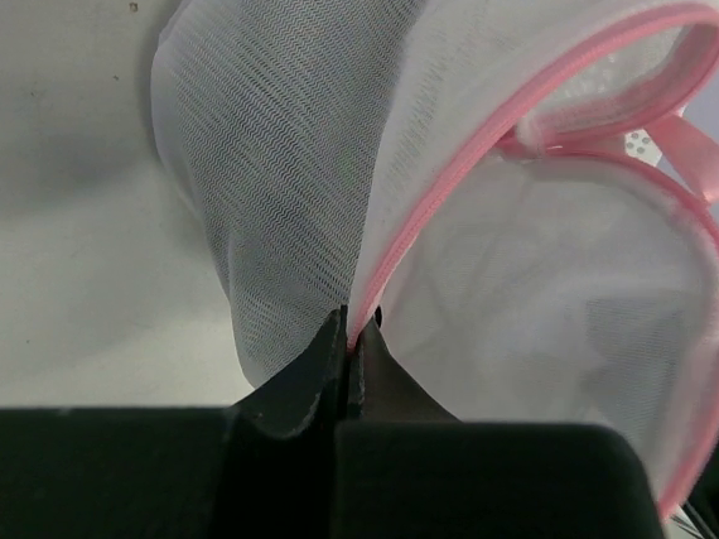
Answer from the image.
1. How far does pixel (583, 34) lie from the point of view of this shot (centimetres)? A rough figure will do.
10 centimetres
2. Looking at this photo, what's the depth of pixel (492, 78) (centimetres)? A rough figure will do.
10 centimetres
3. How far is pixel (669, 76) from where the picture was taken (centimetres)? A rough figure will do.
13 centimetres
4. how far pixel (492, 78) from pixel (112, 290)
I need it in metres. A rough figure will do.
0.17 metres
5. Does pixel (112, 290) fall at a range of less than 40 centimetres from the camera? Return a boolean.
true
